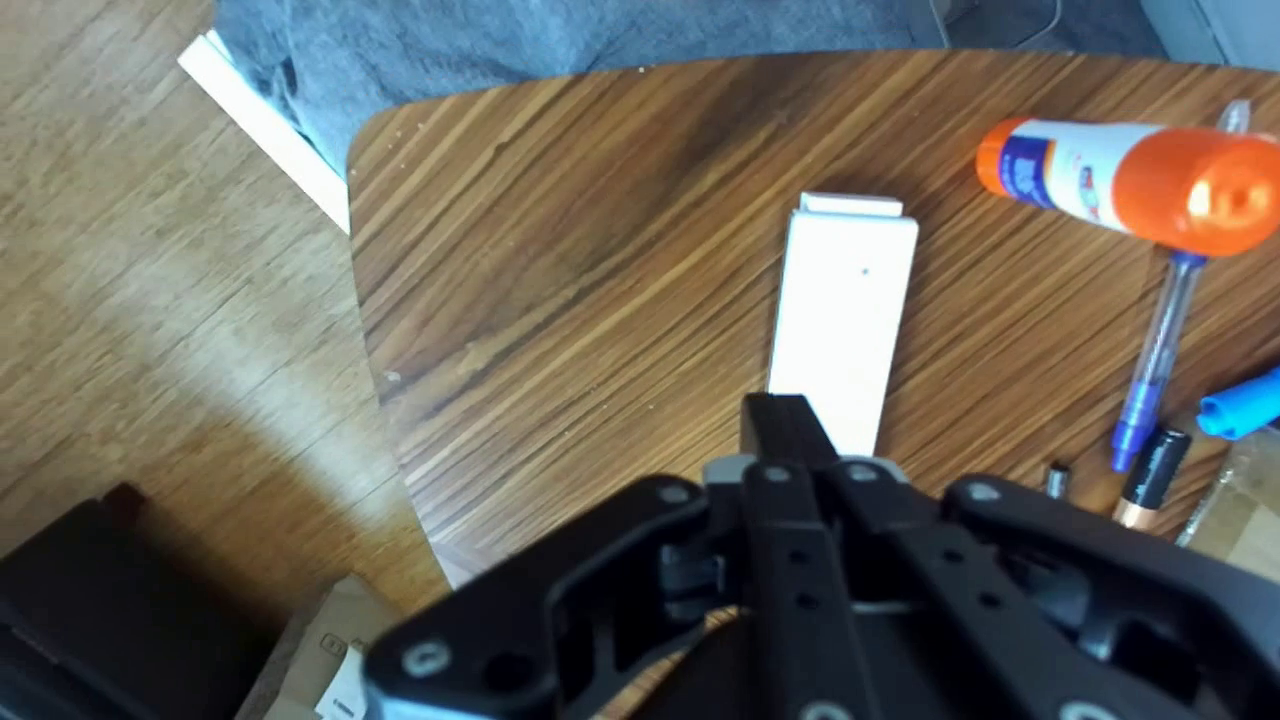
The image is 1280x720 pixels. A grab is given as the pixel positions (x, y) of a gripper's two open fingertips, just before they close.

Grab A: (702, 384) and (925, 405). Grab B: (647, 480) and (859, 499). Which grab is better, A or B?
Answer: A

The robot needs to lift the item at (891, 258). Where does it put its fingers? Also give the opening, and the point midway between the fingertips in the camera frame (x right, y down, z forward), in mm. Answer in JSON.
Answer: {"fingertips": [[741, 312], [913, 322]], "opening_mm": 65, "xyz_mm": [68, -18, 274]}

